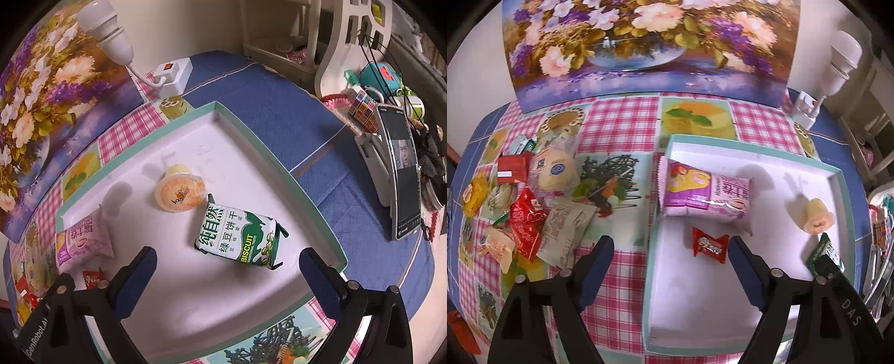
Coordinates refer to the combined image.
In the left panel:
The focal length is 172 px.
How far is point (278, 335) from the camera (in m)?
0.118
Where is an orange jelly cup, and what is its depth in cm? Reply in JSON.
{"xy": [180, 192], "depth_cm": 15.0}
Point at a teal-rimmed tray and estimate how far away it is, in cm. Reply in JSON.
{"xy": [282, 171], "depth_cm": 15.1}
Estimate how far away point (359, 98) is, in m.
0.180
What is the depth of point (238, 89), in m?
0.243
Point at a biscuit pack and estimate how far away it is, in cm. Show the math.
Location: (242, 238)
Edges: (236, 260), (250, 212)
Size in pixels = √((250 − 236)² + (260 − 212)²) = 50 px
Real size ≈ 4.0 cm
Depth = focal length × real size ÷ size in pixels = 172 × 4.0 ÷ 50 = 13.8 cm
